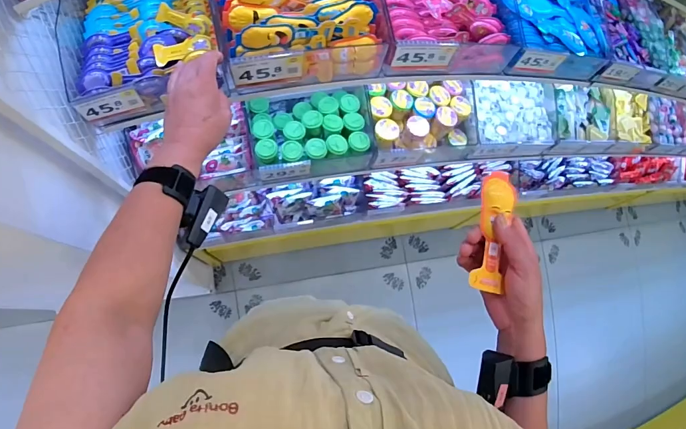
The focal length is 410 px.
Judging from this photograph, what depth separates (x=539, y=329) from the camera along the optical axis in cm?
37.1

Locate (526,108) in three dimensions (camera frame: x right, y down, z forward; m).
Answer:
(0.417, -0.243, 0.823)

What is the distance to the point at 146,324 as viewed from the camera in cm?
29.8

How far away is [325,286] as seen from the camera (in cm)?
147.0

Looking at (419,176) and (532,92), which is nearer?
(532,92)

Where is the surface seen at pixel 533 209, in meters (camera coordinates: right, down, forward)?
(0.809, -0.054, 1.589)

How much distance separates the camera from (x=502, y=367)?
349 millimetres

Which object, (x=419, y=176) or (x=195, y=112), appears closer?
(x=195, y=112)

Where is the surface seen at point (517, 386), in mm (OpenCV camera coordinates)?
(187, 159, 363)

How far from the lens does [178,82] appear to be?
432mm

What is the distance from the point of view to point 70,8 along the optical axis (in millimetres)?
465

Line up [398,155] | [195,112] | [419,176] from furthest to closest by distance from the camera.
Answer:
[419,176] → [398,155] → [195,112]

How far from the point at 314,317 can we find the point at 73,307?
230 millimetres

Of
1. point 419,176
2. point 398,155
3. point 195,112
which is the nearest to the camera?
point 195,112

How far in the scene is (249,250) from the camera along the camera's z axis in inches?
53.42

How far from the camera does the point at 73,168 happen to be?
16.92 inches

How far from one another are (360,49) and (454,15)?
0.162 metres

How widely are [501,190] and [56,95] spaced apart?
1.767ft

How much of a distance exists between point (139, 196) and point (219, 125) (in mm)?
132

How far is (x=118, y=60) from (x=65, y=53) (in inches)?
3.10

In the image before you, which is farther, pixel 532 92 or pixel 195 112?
pixel 532 92

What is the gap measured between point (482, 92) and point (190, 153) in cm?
64.7

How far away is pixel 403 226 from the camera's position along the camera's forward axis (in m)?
1.491
